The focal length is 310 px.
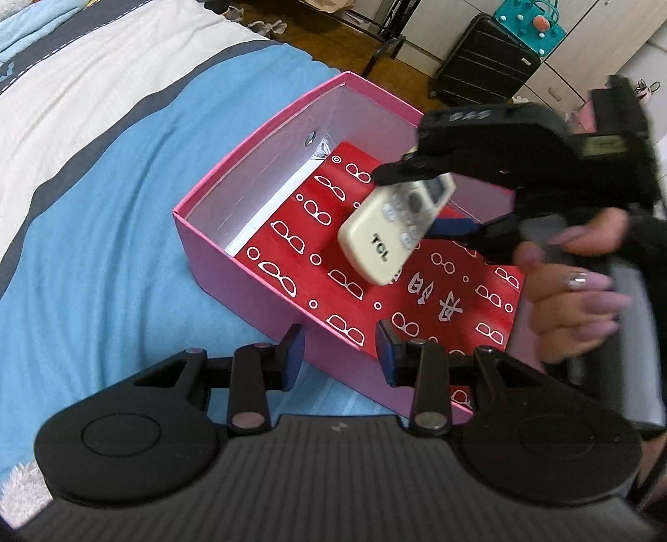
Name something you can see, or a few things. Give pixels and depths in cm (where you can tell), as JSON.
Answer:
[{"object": "open pink box", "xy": [257, 137], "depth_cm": 18.6}, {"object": "teal bag", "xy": [529, 21]}, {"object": "cream air-conditioner remote", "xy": [384, 241], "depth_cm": 20.0}, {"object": "black suitcase", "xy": [479, 63], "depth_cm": 109.7}]

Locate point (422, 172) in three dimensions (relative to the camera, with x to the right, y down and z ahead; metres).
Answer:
(0.051, -0.049, 0.172)

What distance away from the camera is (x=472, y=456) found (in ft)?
0.156

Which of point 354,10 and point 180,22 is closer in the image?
point 180,22

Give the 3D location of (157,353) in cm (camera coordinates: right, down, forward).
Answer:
(-13.2, 7.1, 19.6)

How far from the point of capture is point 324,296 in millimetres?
240

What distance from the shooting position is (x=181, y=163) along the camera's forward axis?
0.885 ft

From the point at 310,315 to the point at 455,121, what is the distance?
117 mm

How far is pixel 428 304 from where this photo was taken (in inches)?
10.21

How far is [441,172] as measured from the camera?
0.541 ft

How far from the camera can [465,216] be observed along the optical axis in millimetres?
302

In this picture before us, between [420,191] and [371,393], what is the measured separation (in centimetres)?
15.1

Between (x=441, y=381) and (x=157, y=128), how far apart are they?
1.130 feet

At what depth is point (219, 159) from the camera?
11.26 inches

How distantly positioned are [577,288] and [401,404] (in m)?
0.144

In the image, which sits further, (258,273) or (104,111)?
(104,111)

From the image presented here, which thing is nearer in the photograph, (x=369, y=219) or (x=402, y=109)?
(x=369, y=219)

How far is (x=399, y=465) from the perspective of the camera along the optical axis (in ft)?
0.155
